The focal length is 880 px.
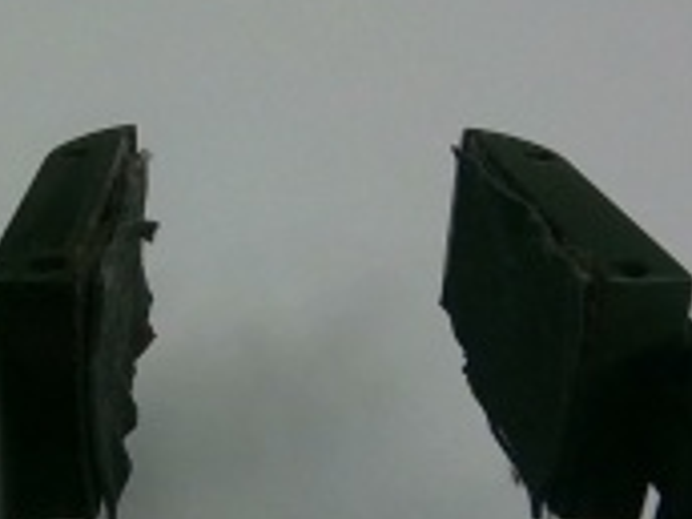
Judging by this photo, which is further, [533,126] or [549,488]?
[533,126]

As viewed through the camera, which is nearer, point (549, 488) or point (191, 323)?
point (549, 488)

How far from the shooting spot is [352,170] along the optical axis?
20.6cm

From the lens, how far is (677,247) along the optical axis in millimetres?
212

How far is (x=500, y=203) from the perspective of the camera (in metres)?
0.092

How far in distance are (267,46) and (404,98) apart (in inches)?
1.51

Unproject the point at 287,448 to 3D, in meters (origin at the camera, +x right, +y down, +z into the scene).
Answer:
(-0.011, 0.034, 0.163)

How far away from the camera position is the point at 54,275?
0.234 feet

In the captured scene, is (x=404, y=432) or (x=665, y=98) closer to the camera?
(x=404, y=432)

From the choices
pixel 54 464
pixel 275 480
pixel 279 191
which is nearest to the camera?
pixel 54 464

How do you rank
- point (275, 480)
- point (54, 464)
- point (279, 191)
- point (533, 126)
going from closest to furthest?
point (54, 464)
point (275, 480)
point (279, 191)
point (533, 126)

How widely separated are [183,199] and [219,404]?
0.050 metres

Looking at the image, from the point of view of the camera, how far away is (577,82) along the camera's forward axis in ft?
0.792

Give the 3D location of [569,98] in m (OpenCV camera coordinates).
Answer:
(0.058, -0.043, 0.237)

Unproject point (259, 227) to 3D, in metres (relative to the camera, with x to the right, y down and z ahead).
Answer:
(-0.019, -0.007, 0.191)

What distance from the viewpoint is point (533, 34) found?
25.1 centimetres

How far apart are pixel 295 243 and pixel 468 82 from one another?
0.074 m

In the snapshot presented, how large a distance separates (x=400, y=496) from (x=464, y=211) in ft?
0.252

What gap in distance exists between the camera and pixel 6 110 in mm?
196

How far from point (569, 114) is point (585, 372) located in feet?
0.543

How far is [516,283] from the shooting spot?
90mm

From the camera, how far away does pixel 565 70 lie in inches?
9.60

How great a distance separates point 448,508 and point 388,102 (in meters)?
0.103
